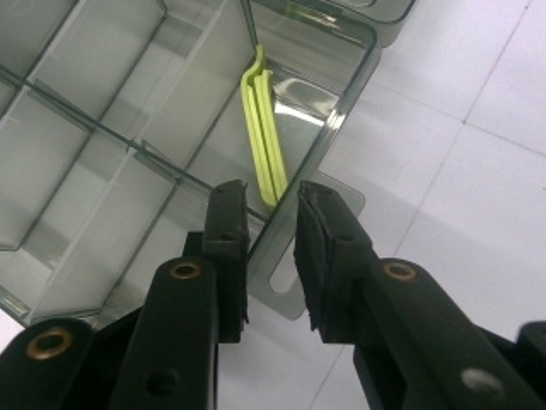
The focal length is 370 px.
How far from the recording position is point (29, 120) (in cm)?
12.7

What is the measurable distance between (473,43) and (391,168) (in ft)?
0.20

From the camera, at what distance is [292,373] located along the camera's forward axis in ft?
0.44

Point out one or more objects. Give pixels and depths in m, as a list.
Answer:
- slim yellow-green strip (261, 128): 0.141 m

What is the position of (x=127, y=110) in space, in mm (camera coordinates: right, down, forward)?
(-64, -42, 158)

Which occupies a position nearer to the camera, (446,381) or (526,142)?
(446,381)

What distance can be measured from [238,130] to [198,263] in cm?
9.0

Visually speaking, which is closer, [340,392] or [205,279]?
[205,279]

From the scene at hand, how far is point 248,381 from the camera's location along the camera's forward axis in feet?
0.45

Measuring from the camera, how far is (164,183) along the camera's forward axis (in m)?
0.14

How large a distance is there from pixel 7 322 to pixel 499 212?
20.0cm

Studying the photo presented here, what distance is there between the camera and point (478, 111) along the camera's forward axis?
0.479 ft

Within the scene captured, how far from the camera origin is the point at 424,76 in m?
0.15

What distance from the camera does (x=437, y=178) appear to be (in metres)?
0.14

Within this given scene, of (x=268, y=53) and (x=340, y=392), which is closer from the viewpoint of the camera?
(x=340, y=392)

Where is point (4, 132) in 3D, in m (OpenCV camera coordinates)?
(-0.093, -0.025, 0.120)

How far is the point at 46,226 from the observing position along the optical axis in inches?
6.00
